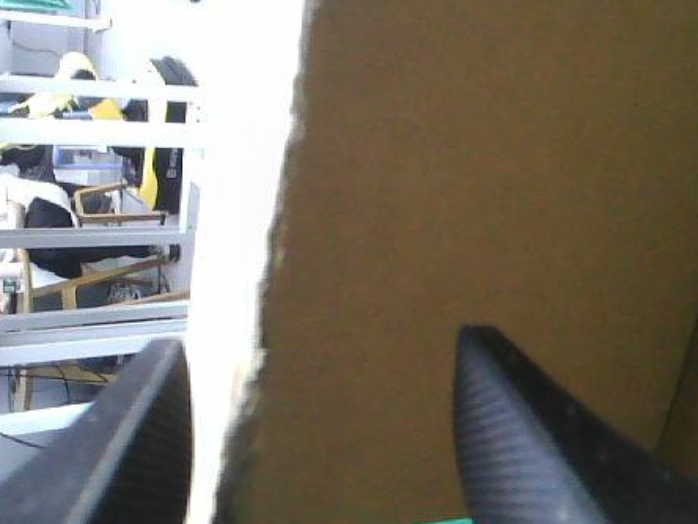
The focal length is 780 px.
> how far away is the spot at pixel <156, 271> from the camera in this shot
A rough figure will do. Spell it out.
Three hundred sixty-seven centimetres
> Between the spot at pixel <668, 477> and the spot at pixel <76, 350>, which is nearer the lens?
The spot at pixel <668, 477>
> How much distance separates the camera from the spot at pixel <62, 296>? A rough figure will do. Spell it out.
Three hundred forty-three centimetres
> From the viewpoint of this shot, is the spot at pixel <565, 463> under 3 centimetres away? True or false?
False
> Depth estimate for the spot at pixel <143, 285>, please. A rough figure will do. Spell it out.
Three hundred sixty-six centimetres
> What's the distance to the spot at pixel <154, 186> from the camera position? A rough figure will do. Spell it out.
Three hundred sixty-one centimetres
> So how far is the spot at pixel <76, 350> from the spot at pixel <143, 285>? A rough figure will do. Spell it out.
One hundred twenty-two centimetres
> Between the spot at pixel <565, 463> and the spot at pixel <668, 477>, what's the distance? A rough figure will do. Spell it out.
One centimetre
